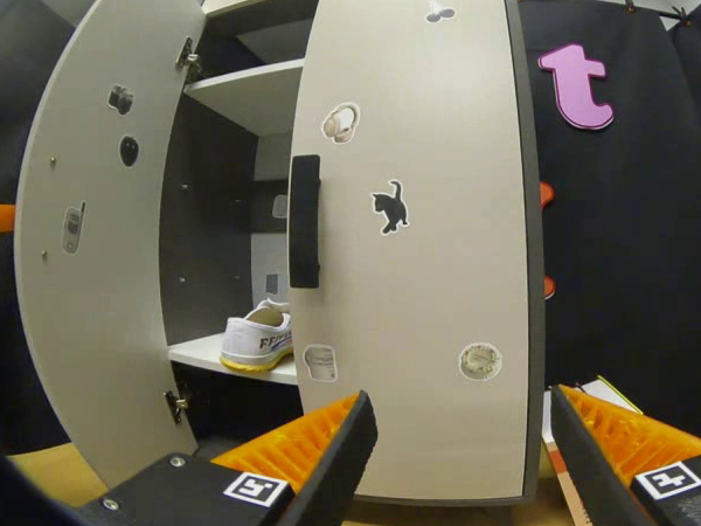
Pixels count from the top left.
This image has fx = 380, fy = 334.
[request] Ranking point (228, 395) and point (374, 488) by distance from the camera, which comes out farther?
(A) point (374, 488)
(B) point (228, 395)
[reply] (B)
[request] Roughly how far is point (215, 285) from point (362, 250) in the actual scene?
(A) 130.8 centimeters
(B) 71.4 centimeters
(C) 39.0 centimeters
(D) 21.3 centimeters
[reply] (C)
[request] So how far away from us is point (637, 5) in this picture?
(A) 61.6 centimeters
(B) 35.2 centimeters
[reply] (A)
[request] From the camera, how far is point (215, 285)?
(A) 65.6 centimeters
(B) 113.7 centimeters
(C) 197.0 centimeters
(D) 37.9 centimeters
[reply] (A)
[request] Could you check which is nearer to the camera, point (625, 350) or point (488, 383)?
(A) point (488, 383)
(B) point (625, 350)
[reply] (A)
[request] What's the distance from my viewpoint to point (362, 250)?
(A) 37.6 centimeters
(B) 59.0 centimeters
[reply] (A)
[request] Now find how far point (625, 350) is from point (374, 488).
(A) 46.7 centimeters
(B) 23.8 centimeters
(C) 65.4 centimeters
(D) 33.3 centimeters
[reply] (C)
